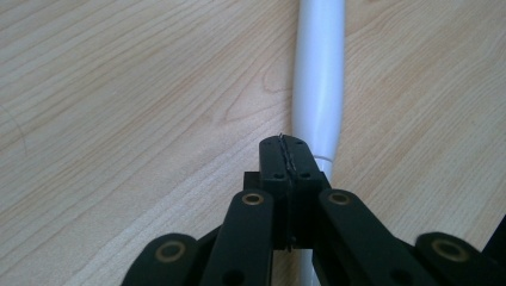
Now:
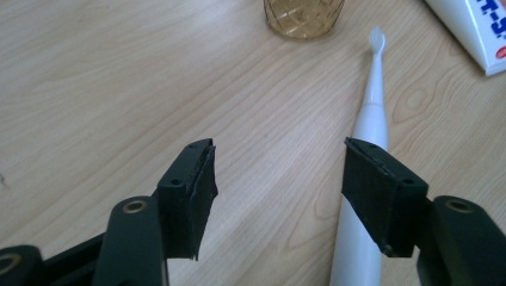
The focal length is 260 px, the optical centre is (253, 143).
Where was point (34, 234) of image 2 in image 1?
out of view
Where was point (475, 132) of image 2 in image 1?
[458, 17]
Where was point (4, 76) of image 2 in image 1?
out of view
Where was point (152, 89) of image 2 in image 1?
out of view
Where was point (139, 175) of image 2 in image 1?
[41, 32]
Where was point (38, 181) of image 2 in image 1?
out of view
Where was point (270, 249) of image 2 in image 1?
[203, 120]
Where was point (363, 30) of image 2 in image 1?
out of view
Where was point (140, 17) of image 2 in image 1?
out of view
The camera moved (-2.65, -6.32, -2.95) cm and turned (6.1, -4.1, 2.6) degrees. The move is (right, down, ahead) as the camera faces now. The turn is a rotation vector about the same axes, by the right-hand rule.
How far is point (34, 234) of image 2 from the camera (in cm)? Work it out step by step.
Match in image 1: out of view, so can't triangulate
Estimated depth ≈ 16.7 cm
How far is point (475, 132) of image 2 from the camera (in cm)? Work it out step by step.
Match in image 1: (458, 17)
Lens distortion: small
Corrected for the turn = (458, 17) rotated by (-6.1, 4.1, -2.6) degrees = (473, 34)
Shift in y = 34 - 132 = -98 px
Pixels from centre = 34 - 143 = -109 px
Depth = (focal length · move down - pixels from centre · move ahead) / shift = (260 · (-6.32) - (-109) · (-2.95)) / (-98) = (-1643.2 - 321.55) / (-98) = -1964.75 / (-98) = 20.0 cm
